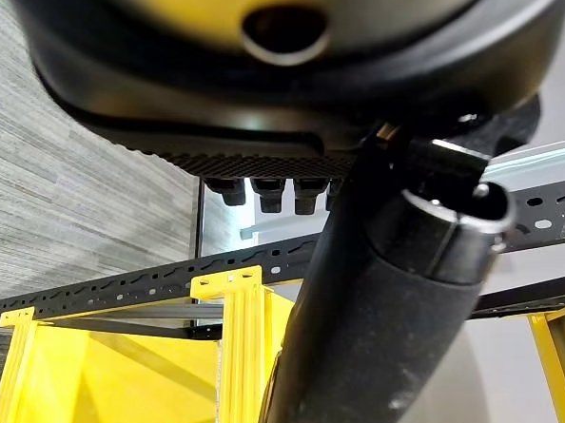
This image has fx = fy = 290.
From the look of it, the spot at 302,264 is 323 mm from the camera.
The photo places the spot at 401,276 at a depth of 65 mm.
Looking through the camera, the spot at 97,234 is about 786 mm away.
